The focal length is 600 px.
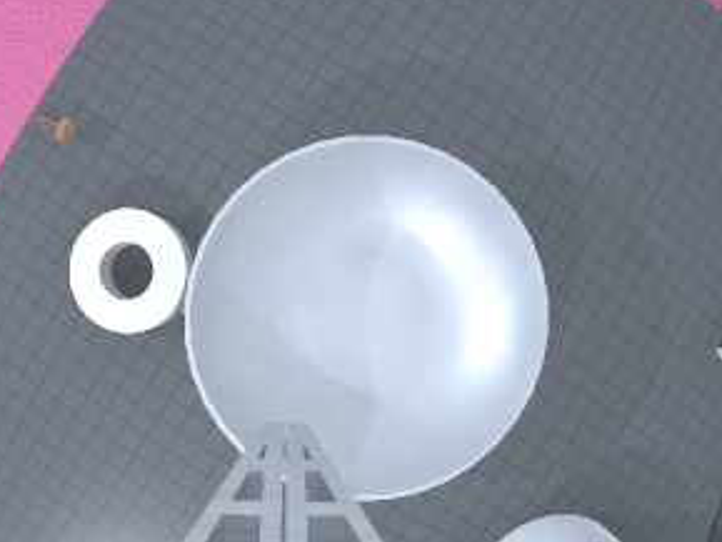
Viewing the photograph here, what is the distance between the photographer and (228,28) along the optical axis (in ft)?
1.085

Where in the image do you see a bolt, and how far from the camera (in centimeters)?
[61,131], 30.9 centimeters

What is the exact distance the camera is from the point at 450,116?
338 mm

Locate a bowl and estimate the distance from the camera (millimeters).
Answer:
(368,310), 329 millimeters

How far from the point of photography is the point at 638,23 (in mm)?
349

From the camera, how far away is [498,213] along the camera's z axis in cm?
29.8

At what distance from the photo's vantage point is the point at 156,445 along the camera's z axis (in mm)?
324

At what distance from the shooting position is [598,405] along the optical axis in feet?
1.121

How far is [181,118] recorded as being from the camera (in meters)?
0.328
